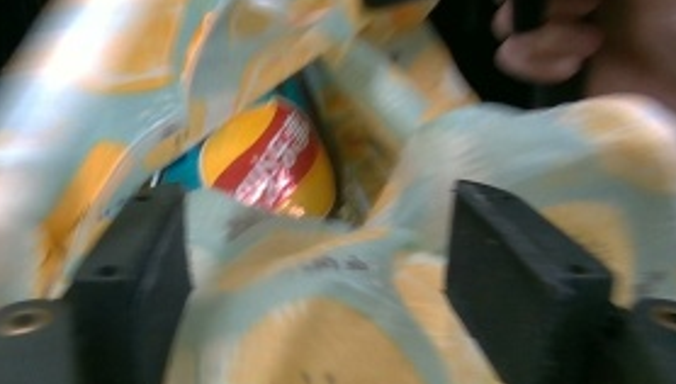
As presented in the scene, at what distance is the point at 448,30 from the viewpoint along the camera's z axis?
0.84 meters

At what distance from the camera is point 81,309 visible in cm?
6.8

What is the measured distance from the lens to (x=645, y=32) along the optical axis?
0.26 metres

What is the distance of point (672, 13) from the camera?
0.25m

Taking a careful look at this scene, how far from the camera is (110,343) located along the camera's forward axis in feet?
0.23

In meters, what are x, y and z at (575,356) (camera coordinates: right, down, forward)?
(0.030, 0.021, 0.073)

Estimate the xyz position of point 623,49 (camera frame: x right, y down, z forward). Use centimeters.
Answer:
(13.5, -6.8, 27.0)

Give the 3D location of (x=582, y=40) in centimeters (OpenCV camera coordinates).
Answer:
(11.4, -7.2, 26.3)

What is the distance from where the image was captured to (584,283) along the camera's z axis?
7.1 centimetres

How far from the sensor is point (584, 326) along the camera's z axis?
7.3 centimetres

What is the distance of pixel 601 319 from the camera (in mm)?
73

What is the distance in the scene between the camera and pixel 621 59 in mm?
275
